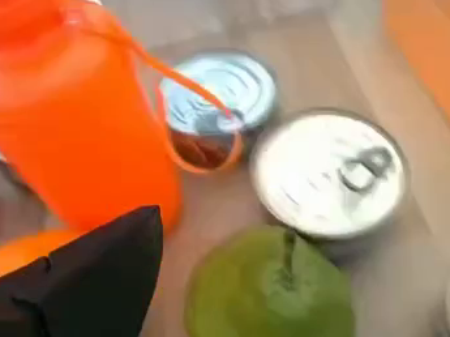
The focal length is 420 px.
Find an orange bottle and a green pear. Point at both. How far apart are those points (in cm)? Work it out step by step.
Orange bottle: pixel (46, 81), depth ≈ 15.4 cm
Green pear: pixel (270, 302), depth ≈ 16.2 cm
Offset across the image ≈ 11.7 cm
Depth offset = 16.2 − 15.4 = 0.8 cm
Distance = √(offset across the image² + depth offset²) = √(11.7² + 0.8²) = 11.7 cm
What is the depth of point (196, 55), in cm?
31.3
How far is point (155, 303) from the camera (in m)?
0.24
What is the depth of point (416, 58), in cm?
33.1
